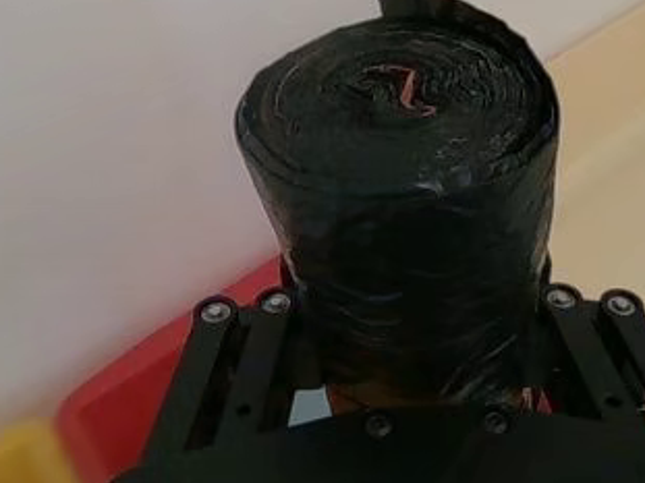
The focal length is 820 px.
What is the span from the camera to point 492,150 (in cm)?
11.2

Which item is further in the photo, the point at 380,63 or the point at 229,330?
the point at 229,330

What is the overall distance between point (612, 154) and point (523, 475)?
16.11 inches

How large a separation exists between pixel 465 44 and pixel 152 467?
78 millimetres

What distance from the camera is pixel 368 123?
11.9cm

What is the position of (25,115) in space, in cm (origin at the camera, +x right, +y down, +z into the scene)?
(-10.9, -4.7, 30.9)

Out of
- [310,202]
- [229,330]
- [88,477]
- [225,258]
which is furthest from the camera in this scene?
[225,258]

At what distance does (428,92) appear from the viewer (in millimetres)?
122

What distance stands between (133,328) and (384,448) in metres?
0.293

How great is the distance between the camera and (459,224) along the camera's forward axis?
0.112 metres

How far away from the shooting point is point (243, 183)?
1.237ft

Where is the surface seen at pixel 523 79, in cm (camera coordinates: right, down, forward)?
(3.1, -2.5, 12.1)

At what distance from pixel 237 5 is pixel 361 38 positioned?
20.6 centimetres

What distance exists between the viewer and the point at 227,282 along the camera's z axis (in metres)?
0.403

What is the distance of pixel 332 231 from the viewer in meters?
0.117

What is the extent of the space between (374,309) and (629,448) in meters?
0.042

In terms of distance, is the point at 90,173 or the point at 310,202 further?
the point at 90,173

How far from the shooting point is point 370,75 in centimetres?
12.7

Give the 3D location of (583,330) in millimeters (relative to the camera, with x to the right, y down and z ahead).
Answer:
(46, 16, 144)

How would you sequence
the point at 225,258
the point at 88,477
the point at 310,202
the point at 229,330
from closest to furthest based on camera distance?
the point at 310,202 → the point at 229,330 → the point at 88,477 → the point at 225,258

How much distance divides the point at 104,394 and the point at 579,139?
294 millimetres

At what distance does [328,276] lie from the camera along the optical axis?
0.127 metres

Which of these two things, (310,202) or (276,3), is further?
(276,3)
